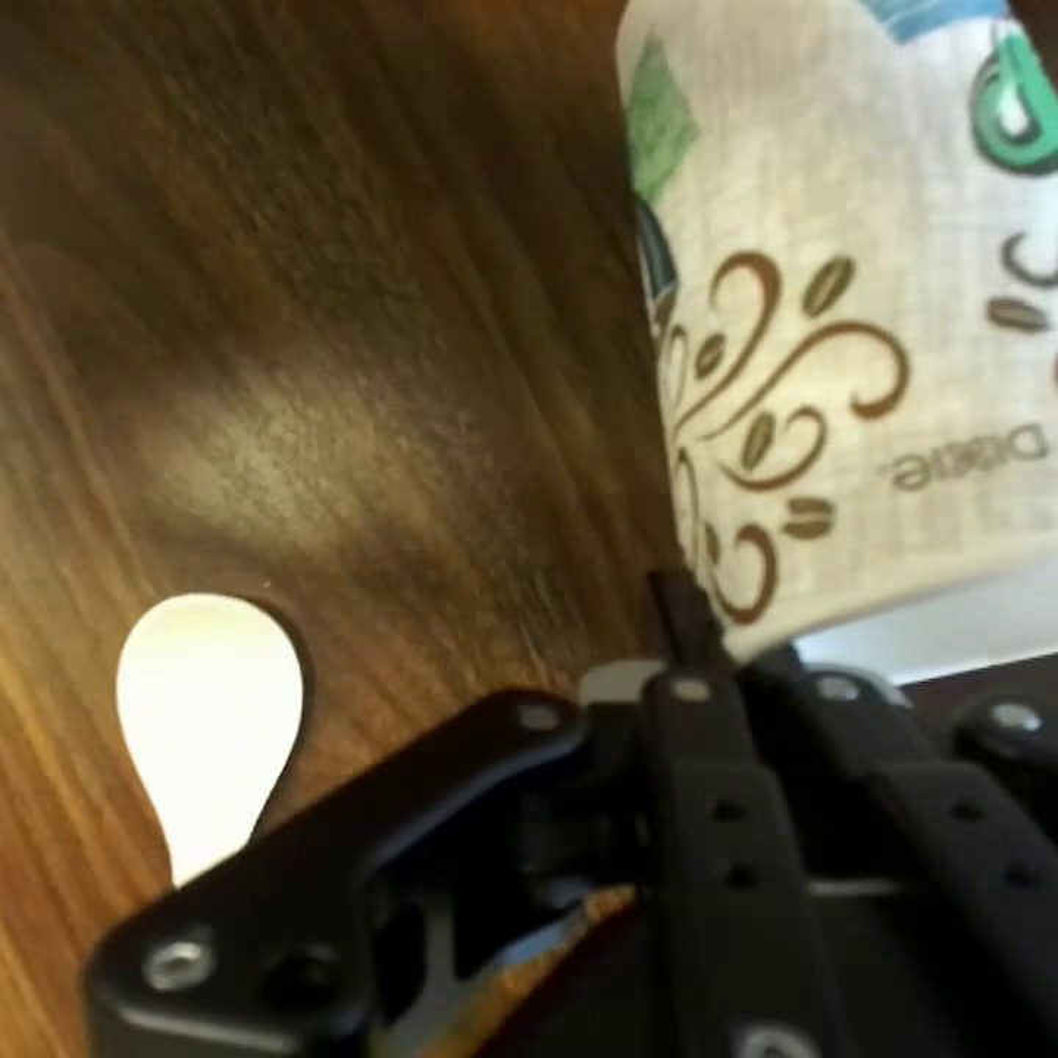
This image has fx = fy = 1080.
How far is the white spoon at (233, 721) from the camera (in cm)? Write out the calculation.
Real size ≈ 3.7 cm
Edges: (130, 757), (301, 698)
Apparent size = √((301 − 130)² + (757 − 698)²) = 181 px
Depth = focal length × real size ÷ apparent size = 1080 × 3.7 ÷ 181 = 22.1 cm
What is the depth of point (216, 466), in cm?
22.9
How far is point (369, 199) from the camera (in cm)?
22.8
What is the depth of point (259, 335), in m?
0.23
